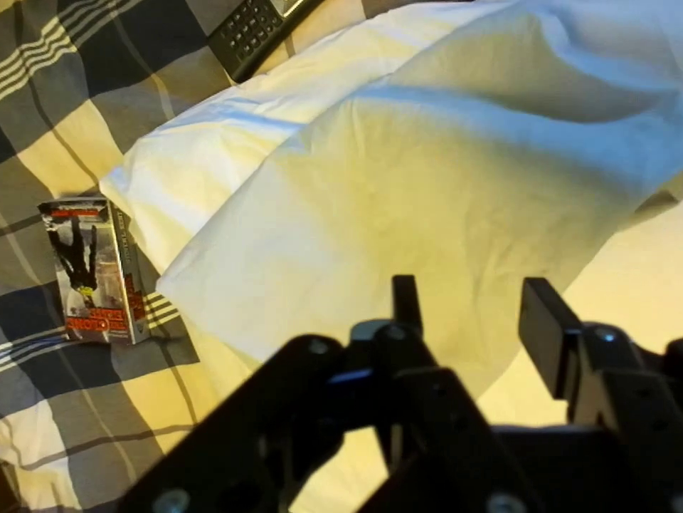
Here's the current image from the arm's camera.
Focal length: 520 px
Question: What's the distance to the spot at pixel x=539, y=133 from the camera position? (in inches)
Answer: 12.4 inches

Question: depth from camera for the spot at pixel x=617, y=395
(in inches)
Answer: 3.7 inches

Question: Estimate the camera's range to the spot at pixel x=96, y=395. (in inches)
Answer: 27.1 inches

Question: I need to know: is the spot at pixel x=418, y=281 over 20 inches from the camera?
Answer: no

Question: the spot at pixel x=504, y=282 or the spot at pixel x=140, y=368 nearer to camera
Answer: the spot at pixel x=504, y=282

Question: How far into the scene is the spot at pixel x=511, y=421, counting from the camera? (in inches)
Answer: 15.2 inches

